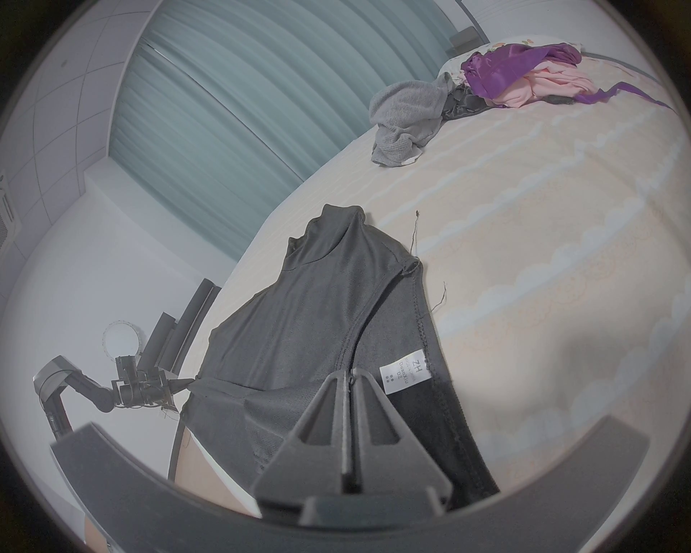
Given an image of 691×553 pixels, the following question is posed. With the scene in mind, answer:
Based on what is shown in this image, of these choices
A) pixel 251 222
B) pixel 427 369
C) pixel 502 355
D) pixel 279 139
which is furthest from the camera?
pixel 251 222

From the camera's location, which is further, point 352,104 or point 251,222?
point 251,222

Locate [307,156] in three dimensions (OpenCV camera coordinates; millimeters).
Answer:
(-307, -979, 1342)

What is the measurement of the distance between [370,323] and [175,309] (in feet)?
8.37

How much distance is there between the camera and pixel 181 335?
1.55 meters

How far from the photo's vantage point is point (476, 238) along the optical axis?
0.419ft

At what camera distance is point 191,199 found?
5.407ft

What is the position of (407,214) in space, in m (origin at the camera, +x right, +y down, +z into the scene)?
(0.073, -0.073, 0.205)

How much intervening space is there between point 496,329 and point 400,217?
16.1 centimetres

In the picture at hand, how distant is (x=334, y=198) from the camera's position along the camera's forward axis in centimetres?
43.1

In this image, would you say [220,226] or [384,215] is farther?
[220,226]

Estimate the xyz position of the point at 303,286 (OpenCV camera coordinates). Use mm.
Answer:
(-59, 14, 262)

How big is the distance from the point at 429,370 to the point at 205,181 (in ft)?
7.53

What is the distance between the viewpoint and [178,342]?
150.1 centimetres

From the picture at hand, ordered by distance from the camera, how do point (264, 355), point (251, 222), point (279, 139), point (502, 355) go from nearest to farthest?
point (502, 355), point (264, 355), point (279, 139), point (251, 222)

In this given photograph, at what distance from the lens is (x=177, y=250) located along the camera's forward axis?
1796 mm

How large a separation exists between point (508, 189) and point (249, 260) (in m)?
0.83

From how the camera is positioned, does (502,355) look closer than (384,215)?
Yes

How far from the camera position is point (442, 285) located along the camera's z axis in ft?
0.42

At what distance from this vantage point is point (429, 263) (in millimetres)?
148

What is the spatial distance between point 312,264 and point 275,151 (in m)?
1.54

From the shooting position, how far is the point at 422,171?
238 millimetres

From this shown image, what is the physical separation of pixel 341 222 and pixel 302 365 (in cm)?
20.4
